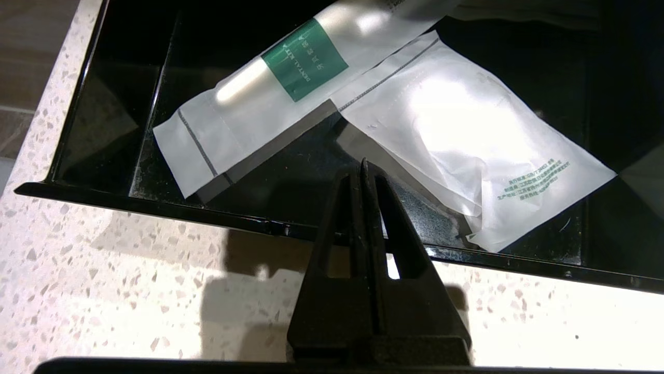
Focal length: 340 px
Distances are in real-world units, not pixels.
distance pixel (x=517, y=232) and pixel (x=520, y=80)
7.8 cm
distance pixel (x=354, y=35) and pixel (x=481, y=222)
9.2 cm
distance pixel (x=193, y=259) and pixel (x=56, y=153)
6.5 cm
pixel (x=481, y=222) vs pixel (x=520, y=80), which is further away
pixel (x=520, y=80)
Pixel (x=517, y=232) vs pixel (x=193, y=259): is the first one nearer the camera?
yes
